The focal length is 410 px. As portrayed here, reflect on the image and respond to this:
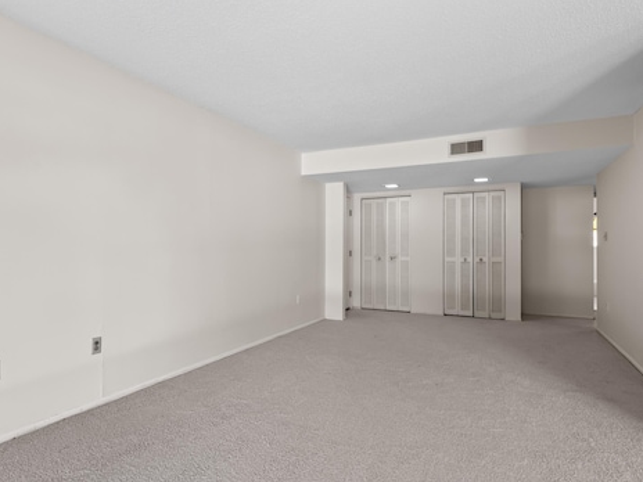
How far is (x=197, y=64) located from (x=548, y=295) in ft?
21.6

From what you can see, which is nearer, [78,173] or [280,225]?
[78,173]

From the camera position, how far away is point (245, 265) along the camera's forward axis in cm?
456

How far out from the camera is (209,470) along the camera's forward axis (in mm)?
2032

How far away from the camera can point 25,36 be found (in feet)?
8.12

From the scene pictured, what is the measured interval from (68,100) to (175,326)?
1.93 meters

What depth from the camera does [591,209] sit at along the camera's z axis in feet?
22.3

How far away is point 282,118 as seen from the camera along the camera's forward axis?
425 cm

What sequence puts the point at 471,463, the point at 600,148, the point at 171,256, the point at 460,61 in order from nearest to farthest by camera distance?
the point at 471,463, the point at 460,61, the point at 171,256, the point at 600,148

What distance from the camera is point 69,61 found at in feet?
8.97

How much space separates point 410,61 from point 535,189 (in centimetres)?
501

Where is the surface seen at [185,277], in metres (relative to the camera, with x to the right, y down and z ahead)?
(-1.24, 0.33, 3.69)

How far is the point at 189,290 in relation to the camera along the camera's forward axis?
3732mm

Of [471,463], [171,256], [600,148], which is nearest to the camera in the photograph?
[471,463]

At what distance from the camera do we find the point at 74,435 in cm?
238

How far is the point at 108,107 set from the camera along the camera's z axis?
9.84ft

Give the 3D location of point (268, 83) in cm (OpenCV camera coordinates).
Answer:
(-44, -128, 337)

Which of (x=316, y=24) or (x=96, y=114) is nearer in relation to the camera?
(x=316, y=24)

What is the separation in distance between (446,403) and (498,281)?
13.9 feet

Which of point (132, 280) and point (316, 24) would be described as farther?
point (132, 280)

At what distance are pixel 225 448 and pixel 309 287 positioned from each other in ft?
12.6

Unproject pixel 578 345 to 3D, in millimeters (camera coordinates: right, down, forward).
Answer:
(2952, 1209, 4858)

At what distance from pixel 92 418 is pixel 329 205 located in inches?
180
